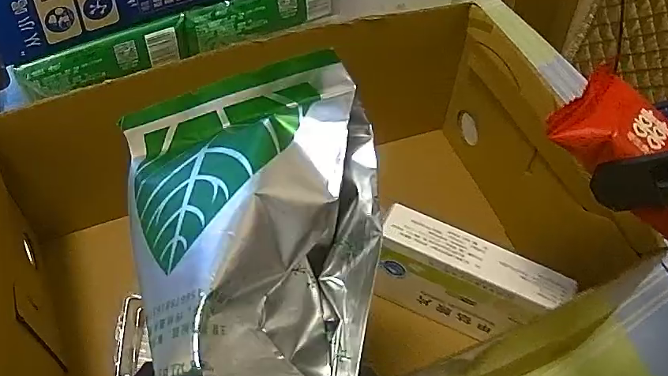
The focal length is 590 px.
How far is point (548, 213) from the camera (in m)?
0.351
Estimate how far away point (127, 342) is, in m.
0.349
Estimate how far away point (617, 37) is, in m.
0.812
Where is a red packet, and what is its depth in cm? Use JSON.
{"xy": [608, 124], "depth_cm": 17.8}
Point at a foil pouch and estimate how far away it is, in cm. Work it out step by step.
Location: (253, 182)
Edges: (144, 308), (370, 293)
Apparent size = √((370 - 144)² + (308 - 293)²) = 226 px
Actual size ≈ 5.4 cm
Distance = focal length × actual size / apparent size = 590 × 5.4 / 226 = 14.1 cm
